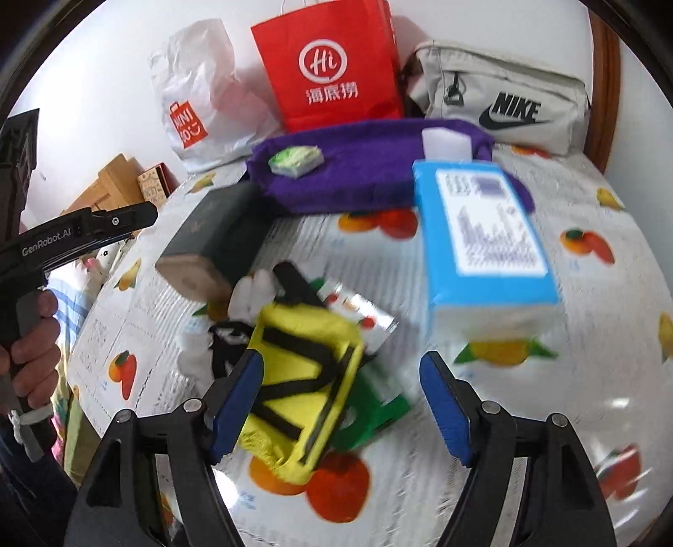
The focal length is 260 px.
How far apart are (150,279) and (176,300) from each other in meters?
0.089

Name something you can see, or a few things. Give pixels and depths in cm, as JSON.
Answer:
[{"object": "purple cloth", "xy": [370, 168], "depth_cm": 32.4}, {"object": "green box", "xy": [219, 240], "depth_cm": 20.8}, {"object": "tissue pack", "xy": [295, 160], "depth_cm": 32.9}, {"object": "tabletop", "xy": [547, 379], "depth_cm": 13.5}, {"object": "sponge", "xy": [446, 143], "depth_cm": 24.2}, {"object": "blue box", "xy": [484, 236], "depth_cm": 14.9}]

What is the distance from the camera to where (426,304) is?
0.643ft

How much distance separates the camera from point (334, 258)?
0.243 m

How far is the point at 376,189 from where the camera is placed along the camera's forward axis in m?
0.247

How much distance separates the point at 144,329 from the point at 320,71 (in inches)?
18.54

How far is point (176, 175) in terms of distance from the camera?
2.313 ft

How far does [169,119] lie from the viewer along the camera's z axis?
0.366 meters

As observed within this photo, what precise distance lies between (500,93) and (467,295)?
38.6 centimetres

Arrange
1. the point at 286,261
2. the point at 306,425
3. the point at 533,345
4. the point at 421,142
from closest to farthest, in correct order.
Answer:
the point at 306,425, the point at 533,345, the point at 286,261, the point at 421,142

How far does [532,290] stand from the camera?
0.122 meters

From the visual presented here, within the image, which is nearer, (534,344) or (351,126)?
(534,344)

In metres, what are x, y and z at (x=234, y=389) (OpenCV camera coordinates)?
(-0.038, 0.036, 0.081)

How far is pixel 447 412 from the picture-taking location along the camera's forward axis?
0.257 ft

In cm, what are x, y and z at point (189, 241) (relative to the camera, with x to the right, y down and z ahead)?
(-14.2, -4.2, 20.9)

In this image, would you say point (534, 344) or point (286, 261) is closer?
point (534, 344)

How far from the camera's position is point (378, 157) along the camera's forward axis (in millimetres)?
342

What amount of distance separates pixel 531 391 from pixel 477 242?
11.2 centimetres
